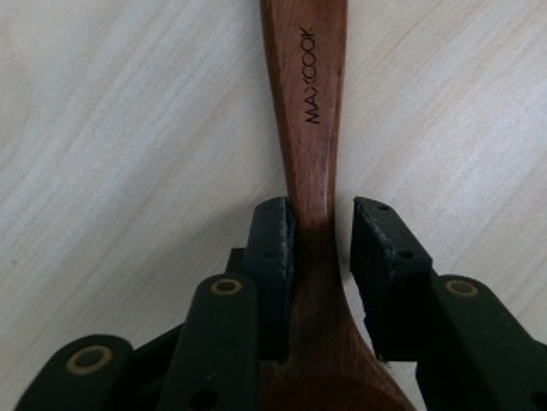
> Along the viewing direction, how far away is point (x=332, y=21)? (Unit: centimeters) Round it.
9
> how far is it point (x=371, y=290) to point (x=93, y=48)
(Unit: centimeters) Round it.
10
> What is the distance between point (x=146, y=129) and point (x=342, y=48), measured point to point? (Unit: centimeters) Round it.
6
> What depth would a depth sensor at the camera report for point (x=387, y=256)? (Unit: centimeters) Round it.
7
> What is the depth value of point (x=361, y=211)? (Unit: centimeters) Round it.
9
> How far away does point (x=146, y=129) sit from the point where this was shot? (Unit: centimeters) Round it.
11
